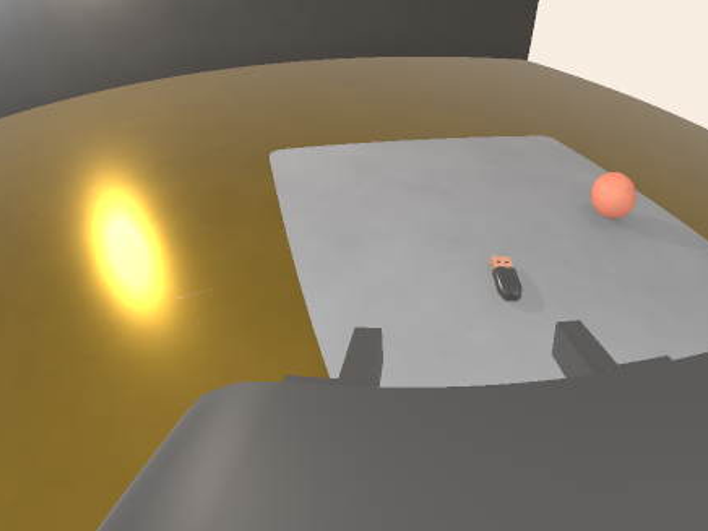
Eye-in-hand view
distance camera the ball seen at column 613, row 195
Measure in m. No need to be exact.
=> approximately 0.25 meters
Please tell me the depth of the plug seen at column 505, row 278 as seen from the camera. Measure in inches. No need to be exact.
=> approximately 8 inches
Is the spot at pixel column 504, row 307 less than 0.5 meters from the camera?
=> yes
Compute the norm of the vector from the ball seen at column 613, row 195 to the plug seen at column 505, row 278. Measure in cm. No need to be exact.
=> approximately 14 centimeters
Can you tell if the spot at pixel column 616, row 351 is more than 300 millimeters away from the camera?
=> no
